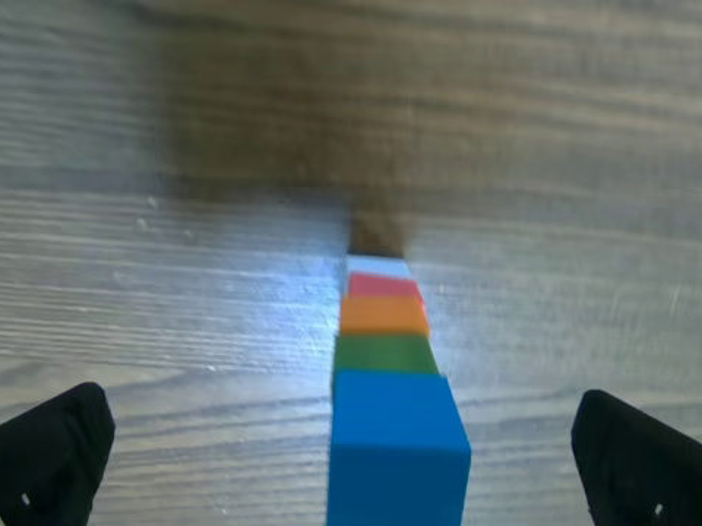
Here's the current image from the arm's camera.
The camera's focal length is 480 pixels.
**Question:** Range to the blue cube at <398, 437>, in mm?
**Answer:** 93 millimeters

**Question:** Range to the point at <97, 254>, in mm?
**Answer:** 210 millimeters

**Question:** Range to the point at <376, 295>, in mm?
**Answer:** 157 millimeters

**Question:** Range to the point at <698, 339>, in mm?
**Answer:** 219 millimeters

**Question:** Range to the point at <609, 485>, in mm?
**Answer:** 87 millimeters

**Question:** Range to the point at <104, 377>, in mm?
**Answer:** 226 millimeters

